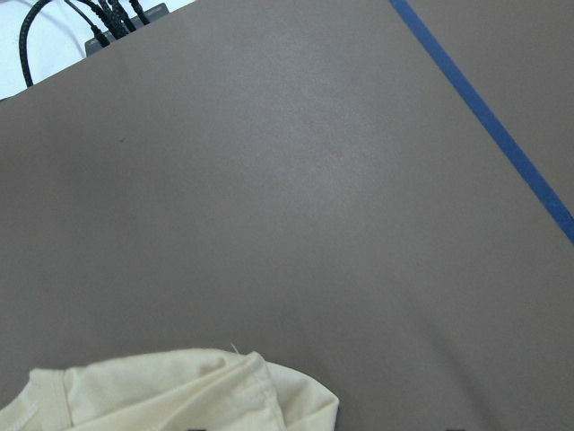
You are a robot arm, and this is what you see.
distance from camera to the spot at pixel column 464, row 194 (centimeters) = 24.9
depth reading for the spot at pixel column 13, row 115 (centimeters) = 30.6
the spot at pixel column 218, row 64 distance to camera (centimeters) = 29.7
range delta the spot at pixel column 21, row 170 minus the spot at pixel column 552, row 280 (centimeters) = 6.3
farther from camera (the spot at pixel column 268, row 44 vs the spot at pixel column 121, row 410) = spot at pixel column 268, row 44
the spot at pixel column 13, row 115 distance from the spot at pixel column 21, row 170 (centimeters) = 4.7
